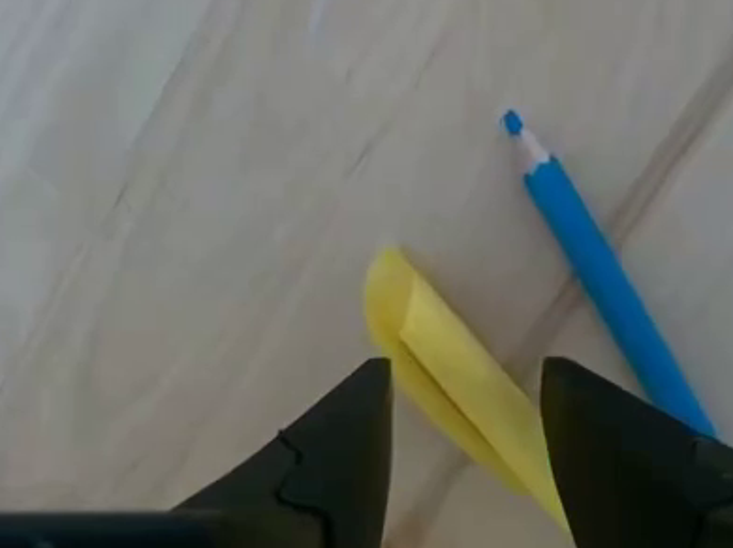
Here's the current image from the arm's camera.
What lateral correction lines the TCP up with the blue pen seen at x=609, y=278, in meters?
right by 0.026m
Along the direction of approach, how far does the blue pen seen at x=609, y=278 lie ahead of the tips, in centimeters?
1.2cm
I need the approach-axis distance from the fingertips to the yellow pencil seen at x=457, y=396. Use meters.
0.008m
